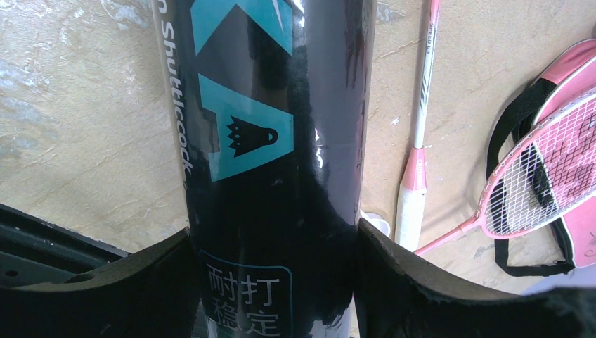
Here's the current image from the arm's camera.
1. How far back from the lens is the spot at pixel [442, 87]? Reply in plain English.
Seen from the camera, the spot at pixel [442, 87] lies at a depth of 240 millimetres.
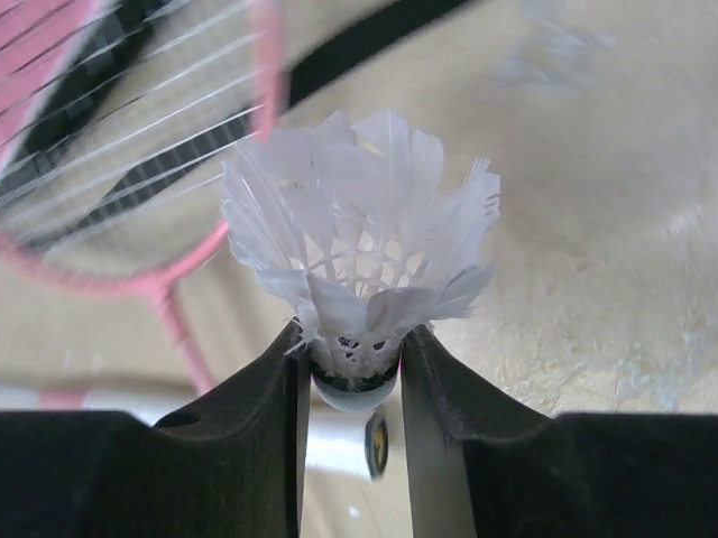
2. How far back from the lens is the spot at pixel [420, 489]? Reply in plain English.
Seen from the camera, the spot at pixel [420, 489] lies at a depth of 86 millimetres.
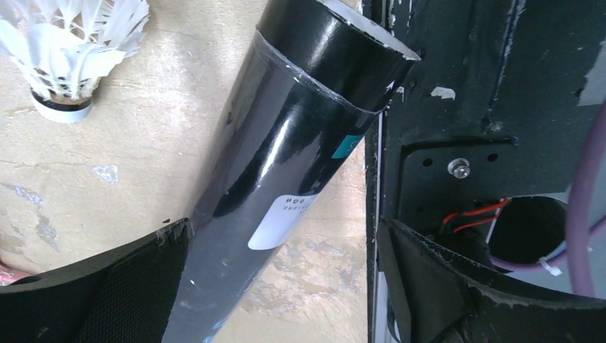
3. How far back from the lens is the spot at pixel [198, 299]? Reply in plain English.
Seen from the camera, the spot at pixel [198, 299] lies at a depth of 193 millimetres.
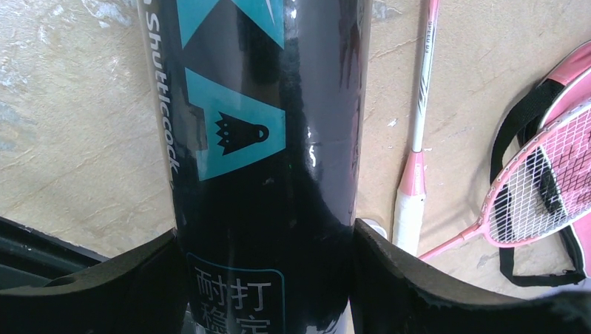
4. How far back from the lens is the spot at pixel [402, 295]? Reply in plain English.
Seen from the camera, the spot at pixel [402, 295] lies at a depth of 81 millimetres.
